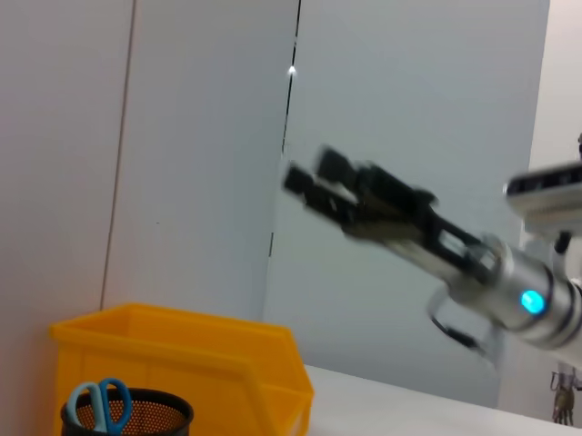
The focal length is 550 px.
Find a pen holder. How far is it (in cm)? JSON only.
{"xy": [160, 413], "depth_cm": 39.4}
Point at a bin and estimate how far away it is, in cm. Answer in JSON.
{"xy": [239, 370], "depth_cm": 43.7}
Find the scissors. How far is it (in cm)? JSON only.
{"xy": [97, 391], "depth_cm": 36.4}
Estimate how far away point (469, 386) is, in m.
0.88
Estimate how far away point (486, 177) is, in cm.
86.6
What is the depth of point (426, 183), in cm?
88.3
